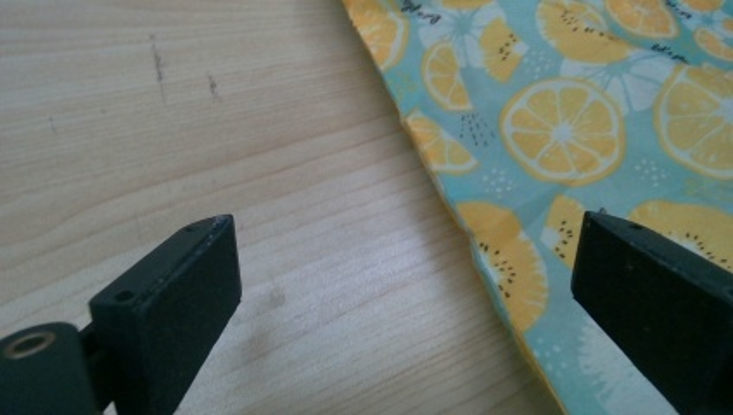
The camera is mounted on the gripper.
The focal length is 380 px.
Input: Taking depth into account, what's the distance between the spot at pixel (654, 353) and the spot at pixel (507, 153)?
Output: Just about 112 mm.
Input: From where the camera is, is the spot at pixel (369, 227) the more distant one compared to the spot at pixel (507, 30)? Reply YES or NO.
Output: NO
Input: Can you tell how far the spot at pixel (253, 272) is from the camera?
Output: I'd estimate 139 mm.
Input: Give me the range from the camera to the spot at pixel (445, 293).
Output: Close to 144 mm.
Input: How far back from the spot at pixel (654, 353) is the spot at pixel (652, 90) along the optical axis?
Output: About 112 mm further away.
